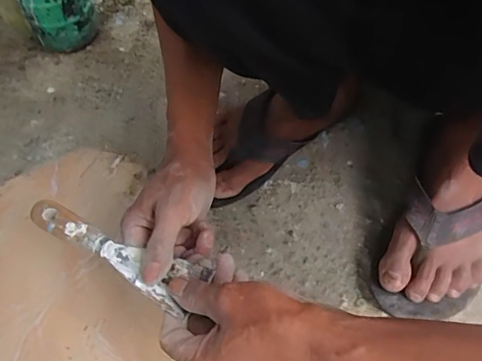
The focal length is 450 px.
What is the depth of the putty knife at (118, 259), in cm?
37.6
